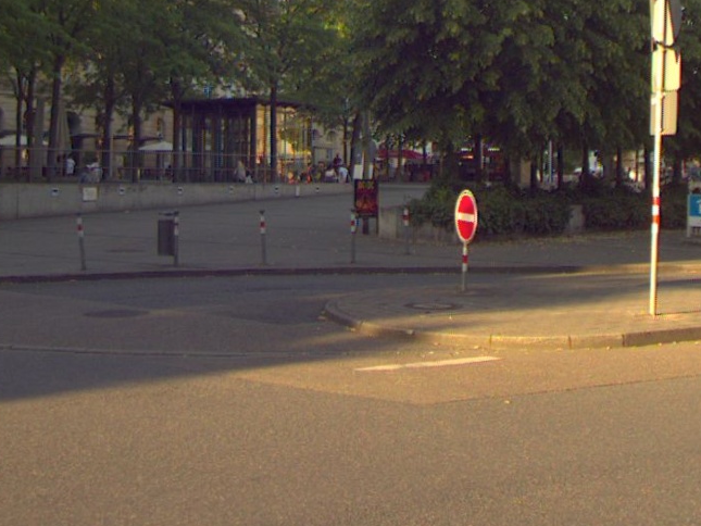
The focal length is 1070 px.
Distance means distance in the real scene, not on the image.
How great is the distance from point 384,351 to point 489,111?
14.9 metres

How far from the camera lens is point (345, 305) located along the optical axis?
1205 cm

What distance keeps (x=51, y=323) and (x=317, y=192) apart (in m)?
29.9

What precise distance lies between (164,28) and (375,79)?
14.9 m

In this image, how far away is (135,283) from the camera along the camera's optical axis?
1541 cm

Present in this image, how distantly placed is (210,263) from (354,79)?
7256 mm

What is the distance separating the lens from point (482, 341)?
34.6ft

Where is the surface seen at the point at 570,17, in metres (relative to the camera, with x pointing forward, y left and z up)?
(24.10, -4.90, 5.30)

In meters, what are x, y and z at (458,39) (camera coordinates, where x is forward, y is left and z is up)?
(22.09, -2.20, 4.44)

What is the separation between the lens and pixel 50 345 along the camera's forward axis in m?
10.3

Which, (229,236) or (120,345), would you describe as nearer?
(120,345)

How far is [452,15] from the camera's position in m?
21.8

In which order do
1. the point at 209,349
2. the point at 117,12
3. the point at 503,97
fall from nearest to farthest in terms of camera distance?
the point at 209,349 < the point at 503,97 < the point at 117,12

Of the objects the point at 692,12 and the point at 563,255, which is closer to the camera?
the point at 563,255

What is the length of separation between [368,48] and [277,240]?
4.29 meters

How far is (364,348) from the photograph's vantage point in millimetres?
10173

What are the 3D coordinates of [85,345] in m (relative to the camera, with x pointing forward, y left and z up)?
(10.33, 2.58, -0.76)

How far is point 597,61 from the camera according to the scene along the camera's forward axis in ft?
85.1

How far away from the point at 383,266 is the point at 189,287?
4902mm

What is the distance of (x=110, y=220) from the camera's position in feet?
89.6

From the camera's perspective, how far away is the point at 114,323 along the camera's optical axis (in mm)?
11434

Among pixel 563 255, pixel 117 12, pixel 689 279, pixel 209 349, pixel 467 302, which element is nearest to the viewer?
pixel 209 349

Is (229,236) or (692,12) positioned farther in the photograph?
(692,12)
